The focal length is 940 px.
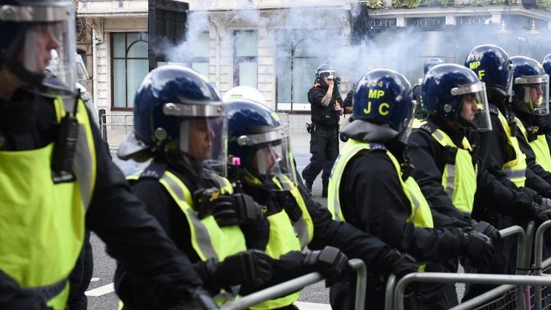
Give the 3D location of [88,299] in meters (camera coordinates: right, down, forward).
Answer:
(-1.38, 1.07, 6.99)

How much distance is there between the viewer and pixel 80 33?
35178mm

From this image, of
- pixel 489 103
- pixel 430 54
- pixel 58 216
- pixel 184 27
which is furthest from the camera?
pixel 430 54

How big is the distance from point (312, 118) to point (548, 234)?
7778 mm

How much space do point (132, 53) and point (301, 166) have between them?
1894cm

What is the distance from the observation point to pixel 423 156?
476 centimetres

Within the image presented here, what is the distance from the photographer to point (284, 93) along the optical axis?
3205 centimetres

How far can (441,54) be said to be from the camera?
28241 mm

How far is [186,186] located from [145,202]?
17cm

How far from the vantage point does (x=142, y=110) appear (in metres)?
3.34

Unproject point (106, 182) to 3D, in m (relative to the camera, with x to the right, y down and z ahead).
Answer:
(-0.49, 0.08, 2.73)

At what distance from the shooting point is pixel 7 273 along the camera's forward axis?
2.43 meters

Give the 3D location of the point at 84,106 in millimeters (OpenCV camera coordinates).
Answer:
(-557, -142, 2774)

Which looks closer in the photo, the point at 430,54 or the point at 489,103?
the point at 489,103

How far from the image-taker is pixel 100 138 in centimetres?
296

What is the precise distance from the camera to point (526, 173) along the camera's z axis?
601 cm

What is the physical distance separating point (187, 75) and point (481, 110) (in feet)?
7.27

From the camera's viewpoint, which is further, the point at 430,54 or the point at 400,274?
the point at 430,54

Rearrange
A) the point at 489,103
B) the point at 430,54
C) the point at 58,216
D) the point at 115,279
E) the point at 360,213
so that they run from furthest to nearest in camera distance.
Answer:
the point at 430,54
the point at 489,103
the point at 360,213
the point at 115,279
the point at 58,216

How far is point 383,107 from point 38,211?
2177 millimetres

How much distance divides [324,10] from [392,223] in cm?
2619

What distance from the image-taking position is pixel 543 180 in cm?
600

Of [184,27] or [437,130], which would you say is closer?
[437,130]
